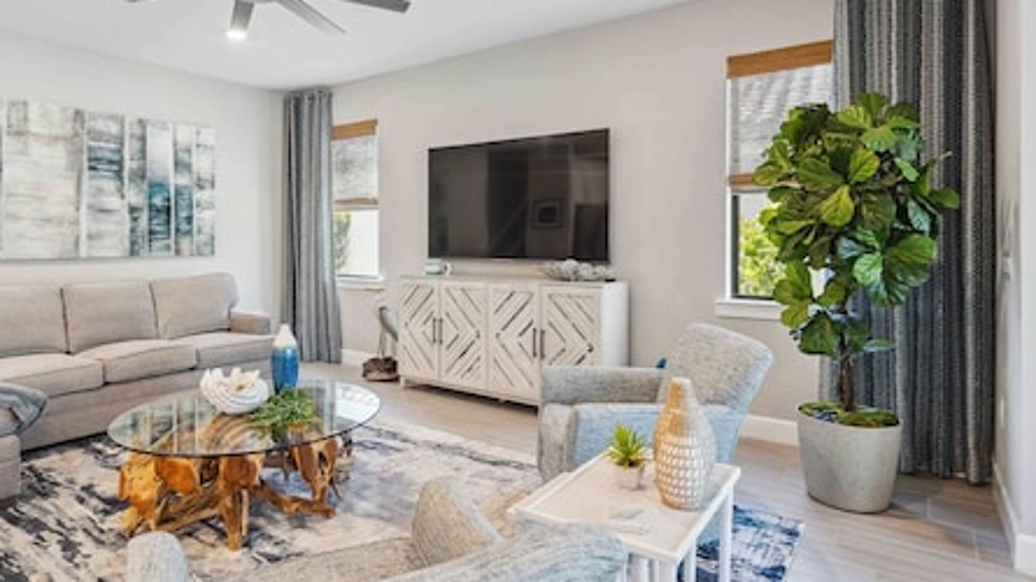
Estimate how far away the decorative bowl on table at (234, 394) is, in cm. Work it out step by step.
Endpoints: (198, 391), (270, 391)
Actual size ≈ 31.5 cm
Size in the image = 270 - 198 = 72 px
Focal length ≈ 630 px
Distance = focal length × actual size / size in the image = 630 × 31.5 / 72 = 275.6 cm
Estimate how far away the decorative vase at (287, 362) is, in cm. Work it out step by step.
Endpoints: (284, 323), (284, 391)
Actual size ≈ 32.7 cm
Size in the image = 391 - 323 = 68 px
Distance = focal length × actual size / size in the image = 630 × 32.7 / 68 = 303.0 cm
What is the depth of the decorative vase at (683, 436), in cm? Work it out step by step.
Endpoints: (683, 377), (683, 510)
Actual size ≈ 34.0 cm
Size in the image = 510 - 377 = 133 px
Distance = focal length × actual size / size in the image = 630 × 34.0 / 133 = 161.1 cm
